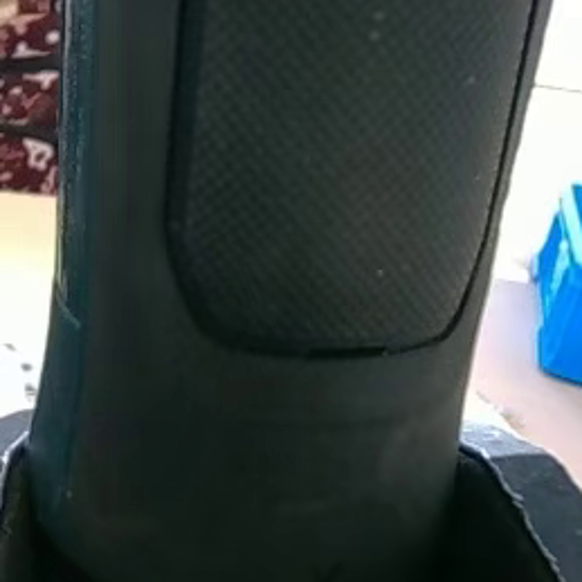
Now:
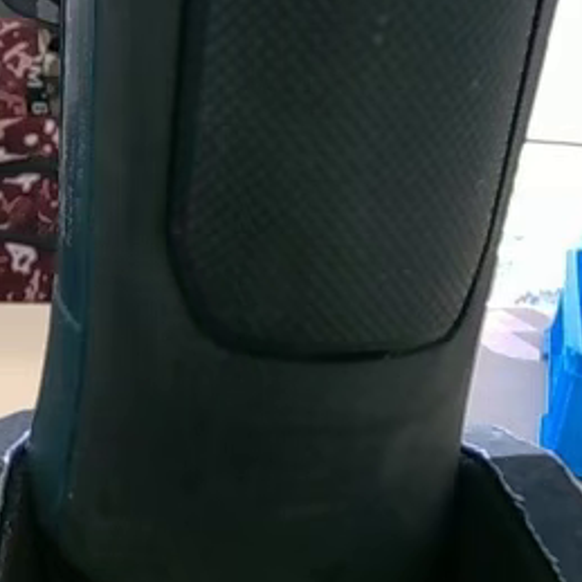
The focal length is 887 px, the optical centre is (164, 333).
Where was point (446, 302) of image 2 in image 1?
on the gripper
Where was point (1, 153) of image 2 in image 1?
[22, 49]
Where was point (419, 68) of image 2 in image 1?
on the gripper
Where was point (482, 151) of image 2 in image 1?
on the gripper
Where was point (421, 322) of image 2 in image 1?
on the gripper
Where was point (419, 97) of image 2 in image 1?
on the gripper
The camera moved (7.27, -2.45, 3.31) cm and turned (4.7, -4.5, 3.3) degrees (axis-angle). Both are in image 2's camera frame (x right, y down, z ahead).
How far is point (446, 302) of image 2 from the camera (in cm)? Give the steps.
Same point in image 1: it moves with the camera, so can't triangulate
Depth: about 6.3 cm
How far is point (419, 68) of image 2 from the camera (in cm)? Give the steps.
Same point in image 1: it moves with the camera, so can't triangulate
Depth: about 5.7 cm
